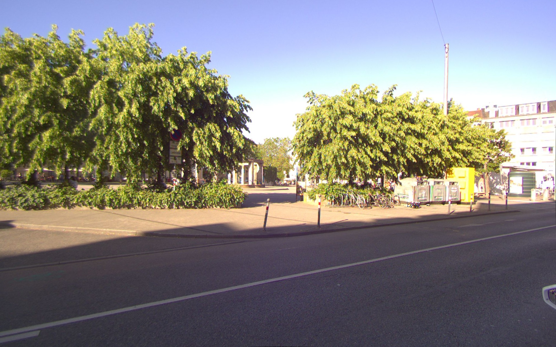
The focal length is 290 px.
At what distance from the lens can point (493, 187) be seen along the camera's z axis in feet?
122

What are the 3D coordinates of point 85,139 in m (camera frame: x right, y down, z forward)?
(-9.74, -1.74, 14.25)

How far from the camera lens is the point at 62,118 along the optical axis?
38.4ft

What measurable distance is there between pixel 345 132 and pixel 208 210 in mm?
8062

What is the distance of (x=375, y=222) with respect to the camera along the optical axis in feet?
34.4

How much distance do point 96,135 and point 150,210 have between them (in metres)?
3.85

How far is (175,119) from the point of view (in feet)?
42.6

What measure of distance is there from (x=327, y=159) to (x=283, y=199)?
14.7 ft

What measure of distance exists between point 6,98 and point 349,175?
16778 millimetres

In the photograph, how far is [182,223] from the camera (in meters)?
9.32

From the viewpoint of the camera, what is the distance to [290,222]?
9.95 m

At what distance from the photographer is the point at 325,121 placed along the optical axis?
15724 mm

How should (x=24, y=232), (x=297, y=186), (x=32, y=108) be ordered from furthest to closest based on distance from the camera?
(x=297, y=186), (x=32, y=108), (x=24, y=232)

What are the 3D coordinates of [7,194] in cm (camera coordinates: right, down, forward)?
(-1115, 74, 1165)

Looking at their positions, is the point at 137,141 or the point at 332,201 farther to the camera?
the point at 332,201

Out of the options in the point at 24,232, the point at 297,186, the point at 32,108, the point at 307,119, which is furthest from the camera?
the point at 297,186

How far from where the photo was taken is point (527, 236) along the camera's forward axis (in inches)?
308

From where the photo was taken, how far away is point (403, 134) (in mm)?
17615

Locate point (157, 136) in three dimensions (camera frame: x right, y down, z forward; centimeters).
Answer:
(-544, -165, 1260)

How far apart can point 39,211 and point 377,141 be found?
53.0 ft

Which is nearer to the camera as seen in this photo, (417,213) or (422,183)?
(417,213)

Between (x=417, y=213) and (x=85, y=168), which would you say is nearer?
(x=85, y=168)

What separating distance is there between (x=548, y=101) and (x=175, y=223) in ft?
293
